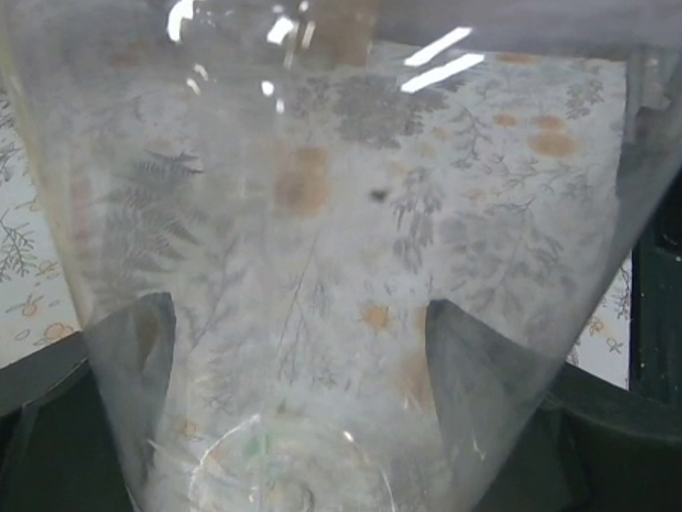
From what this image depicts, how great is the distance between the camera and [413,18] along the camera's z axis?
1.700 ft

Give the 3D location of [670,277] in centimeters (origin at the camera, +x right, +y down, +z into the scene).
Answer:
(21.9, 1.4, 40.8)

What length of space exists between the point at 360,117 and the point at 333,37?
74 mm

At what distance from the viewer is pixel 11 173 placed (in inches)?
16.60

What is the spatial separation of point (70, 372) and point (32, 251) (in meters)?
0.334

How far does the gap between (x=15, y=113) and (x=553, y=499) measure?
0.505 meters

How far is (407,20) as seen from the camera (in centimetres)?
51.6

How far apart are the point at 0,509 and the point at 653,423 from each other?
0.244 feet

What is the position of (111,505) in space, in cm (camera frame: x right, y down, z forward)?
(-4.0, 4.3, 10.2)

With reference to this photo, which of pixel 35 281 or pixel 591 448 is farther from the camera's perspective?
pixel 35 281

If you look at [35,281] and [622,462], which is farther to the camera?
[35,281]

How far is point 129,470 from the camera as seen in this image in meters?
0.109

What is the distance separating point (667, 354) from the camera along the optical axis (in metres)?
0.369

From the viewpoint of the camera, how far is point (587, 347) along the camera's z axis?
14.53 inches

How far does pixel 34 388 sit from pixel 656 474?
76 mm

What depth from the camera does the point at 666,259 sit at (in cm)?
41.8

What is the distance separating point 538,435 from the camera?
0.078 metres

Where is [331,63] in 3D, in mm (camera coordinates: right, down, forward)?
(-8, -159, 484)

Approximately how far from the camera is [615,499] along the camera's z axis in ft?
0.195

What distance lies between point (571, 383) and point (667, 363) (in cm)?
32.1
